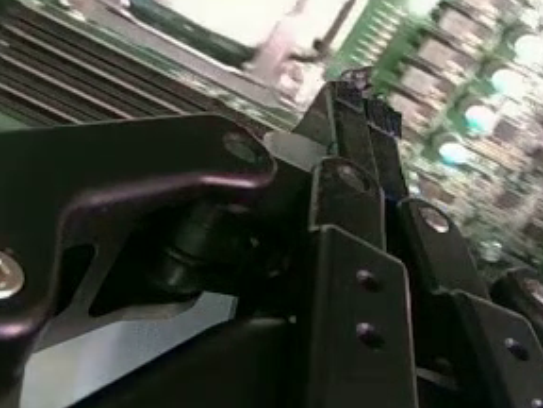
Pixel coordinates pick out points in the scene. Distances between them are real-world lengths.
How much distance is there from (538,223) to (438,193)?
39 mm

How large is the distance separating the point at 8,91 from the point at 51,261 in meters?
0.183

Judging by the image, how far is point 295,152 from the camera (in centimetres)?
13.9

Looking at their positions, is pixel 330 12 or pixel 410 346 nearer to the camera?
pixel 410 346

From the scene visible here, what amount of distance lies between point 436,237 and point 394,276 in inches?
1.07

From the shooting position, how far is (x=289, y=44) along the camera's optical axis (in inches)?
8.80

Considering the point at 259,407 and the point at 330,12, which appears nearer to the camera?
the point at 259,407

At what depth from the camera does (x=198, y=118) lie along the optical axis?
0.378 feet

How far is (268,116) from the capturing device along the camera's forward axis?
0.245 meters

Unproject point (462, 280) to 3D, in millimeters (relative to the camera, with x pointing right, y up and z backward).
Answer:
(29, -12, -115)

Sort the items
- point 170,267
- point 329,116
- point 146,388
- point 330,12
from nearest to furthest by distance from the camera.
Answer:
point 146,388, point 170,267, point 329,116, point 330,12

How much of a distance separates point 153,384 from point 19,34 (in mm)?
184

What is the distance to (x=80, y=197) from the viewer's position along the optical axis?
0.089 metres

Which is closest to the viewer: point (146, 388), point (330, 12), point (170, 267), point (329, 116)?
point (146, 388)

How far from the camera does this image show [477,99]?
9.23 inches

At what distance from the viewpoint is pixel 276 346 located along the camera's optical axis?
89 millimetres

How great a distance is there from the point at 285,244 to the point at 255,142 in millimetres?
17

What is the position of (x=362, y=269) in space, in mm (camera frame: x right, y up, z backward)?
(12, -8, -98)

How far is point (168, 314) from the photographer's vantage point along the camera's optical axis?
0.370 feet

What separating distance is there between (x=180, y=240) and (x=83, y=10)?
14.0 centimetres

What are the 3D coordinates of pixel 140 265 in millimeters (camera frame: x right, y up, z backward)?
(-19, -9, -111)

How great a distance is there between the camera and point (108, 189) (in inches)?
3.65

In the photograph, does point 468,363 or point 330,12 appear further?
point 330,12
